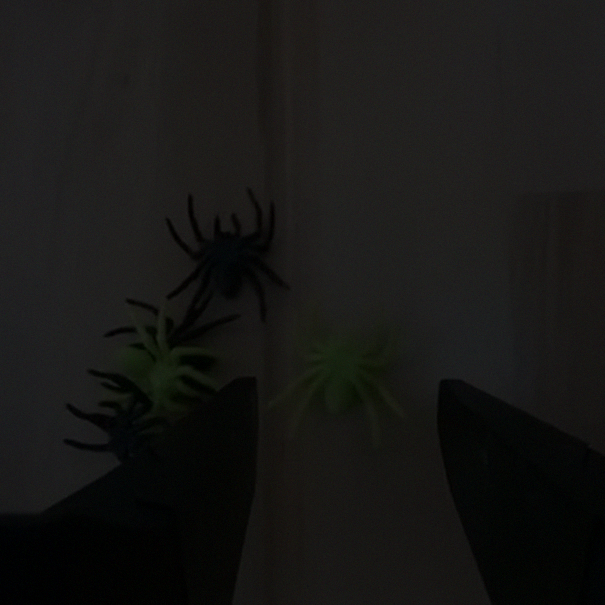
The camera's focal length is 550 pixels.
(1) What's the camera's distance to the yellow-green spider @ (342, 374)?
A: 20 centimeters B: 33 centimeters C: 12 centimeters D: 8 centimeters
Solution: C
